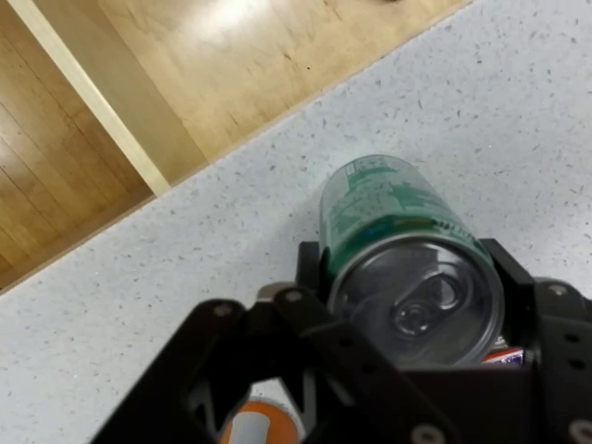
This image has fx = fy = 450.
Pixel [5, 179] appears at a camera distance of 1.168 metres.
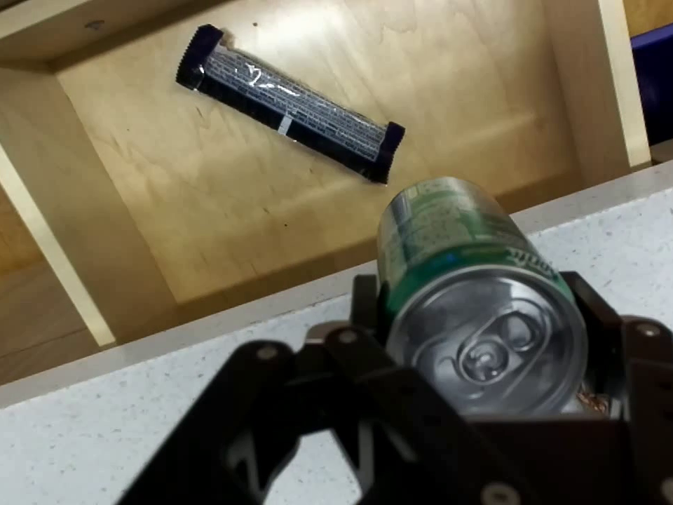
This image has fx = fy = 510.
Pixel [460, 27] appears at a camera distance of 0.352 metres.
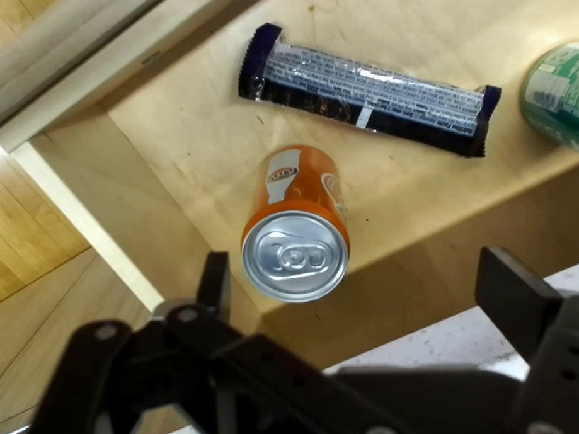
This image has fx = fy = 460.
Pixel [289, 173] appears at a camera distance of 0.259 metres.
